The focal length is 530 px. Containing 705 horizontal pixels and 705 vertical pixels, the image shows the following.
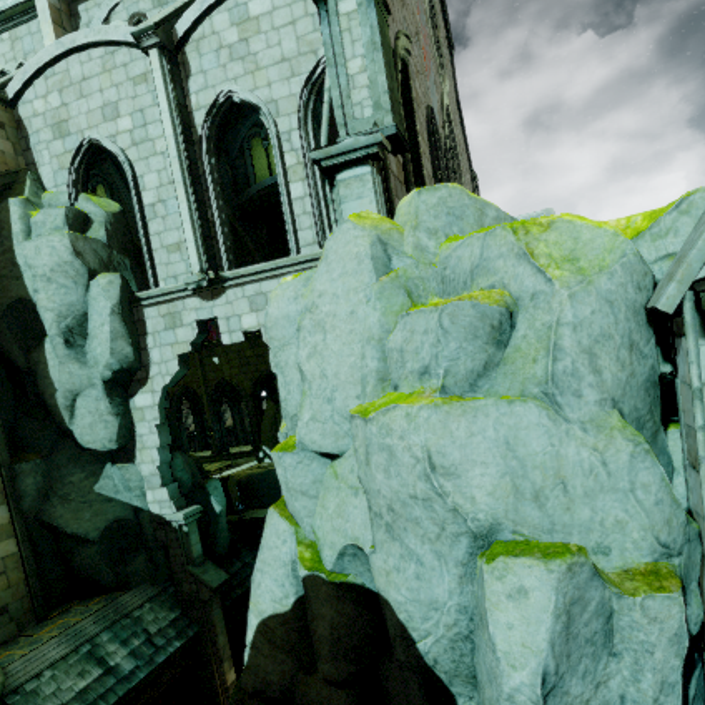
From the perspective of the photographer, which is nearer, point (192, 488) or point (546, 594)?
point (546, 594)

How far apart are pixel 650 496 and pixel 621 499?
0.36m

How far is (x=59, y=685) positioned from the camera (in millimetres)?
12021

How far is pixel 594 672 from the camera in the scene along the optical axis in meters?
4.83

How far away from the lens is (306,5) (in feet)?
47.8

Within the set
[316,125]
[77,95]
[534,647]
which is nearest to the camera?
[534,647]

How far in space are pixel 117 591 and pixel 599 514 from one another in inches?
599

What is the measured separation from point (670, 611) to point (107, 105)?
59.1 feet

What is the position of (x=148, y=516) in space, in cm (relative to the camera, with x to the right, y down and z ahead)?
(-617, 509, 1618)

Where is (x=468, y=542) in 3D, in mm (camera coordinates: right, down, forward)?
(1283, 2110, 5549)

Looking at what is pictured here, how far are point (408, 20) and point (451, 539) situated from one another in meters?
14.3

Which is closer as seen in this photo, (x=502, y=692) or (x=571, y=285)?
(x=502, y=692)

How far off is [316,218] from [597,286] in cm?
958

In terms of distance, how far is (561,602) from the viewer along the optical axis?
463cm

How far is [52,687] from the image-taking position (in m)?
11.9

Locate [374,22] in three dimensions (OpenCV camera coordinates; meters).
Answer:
(0.40, -5.00, 9.00)

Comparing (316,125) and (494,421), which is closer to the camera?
(494,421)

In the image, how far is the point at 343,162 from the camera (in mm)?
8903

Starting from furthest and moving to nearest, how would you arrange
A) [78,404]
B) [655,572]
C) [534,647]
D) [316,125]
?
1. [316,125]
2. [78,404]
3. [655,572]
4. [534,647]

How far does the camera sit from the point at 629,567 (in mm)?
5281

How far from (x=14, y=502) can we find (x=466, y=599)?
13612mm

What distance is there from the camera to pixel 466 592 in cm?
569

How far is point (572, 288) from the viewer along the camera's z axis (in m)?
5.90
